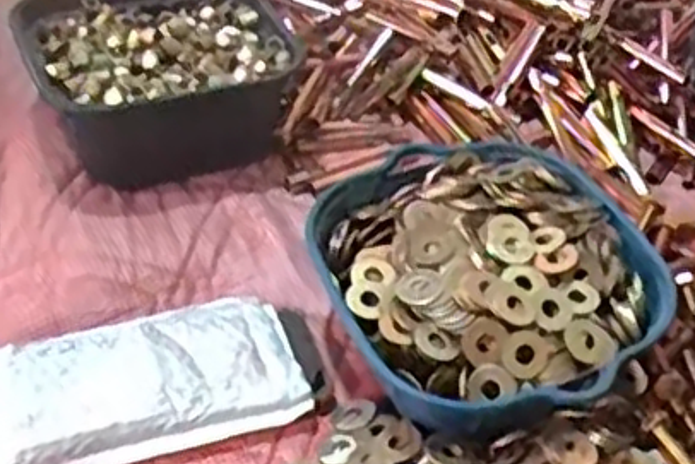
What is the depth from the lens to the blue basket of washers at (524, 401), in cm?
59.3
